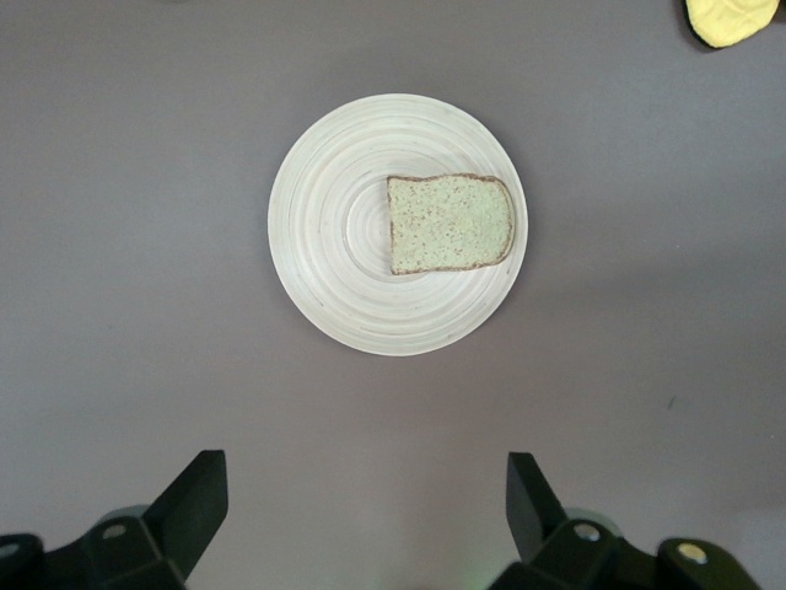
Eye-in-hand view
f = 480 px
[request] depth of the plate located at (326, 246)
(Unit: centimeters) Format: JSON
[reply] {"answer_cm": 58.7}
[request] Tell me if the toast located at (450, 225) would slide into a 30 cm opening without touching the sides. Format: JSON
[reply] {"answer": true}
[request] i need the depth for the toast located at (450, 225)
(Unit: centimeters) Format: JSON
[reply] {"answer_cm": 54.8}
